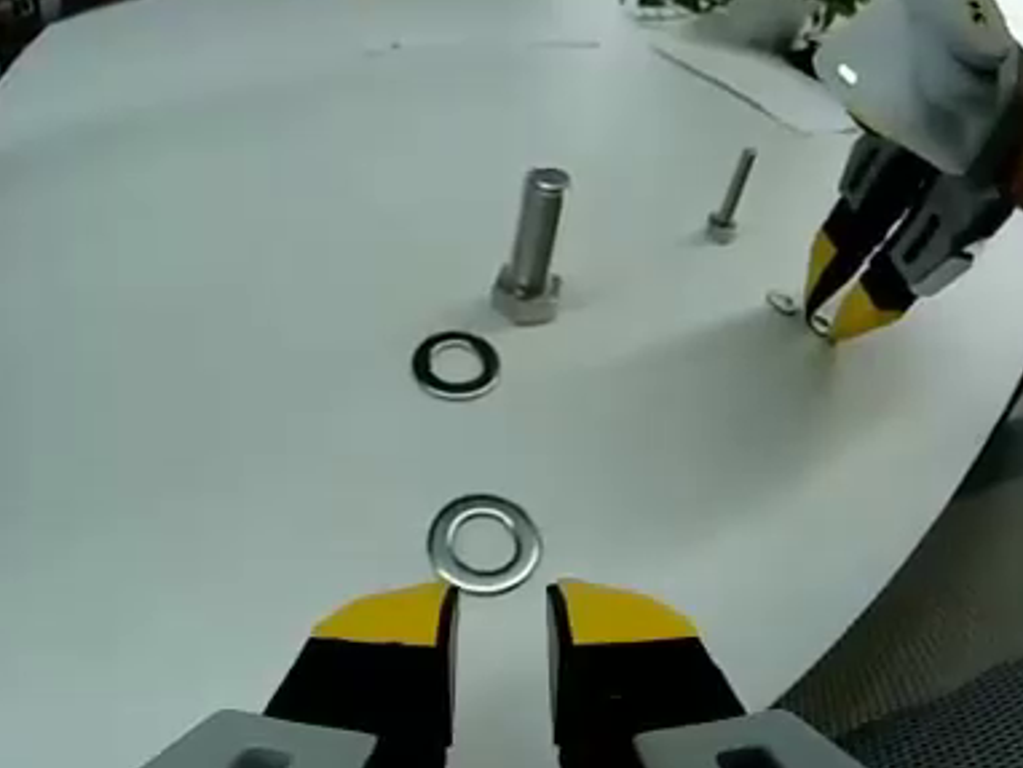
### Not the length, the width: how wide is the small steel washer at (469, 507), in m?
0.037 m

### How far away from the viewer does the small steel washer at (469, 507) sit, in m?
0.189 m

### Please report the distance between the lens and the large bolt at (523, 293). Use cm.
25.2 cm

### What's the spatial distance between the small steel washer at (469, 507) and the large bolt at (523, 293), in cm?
10.2 cm

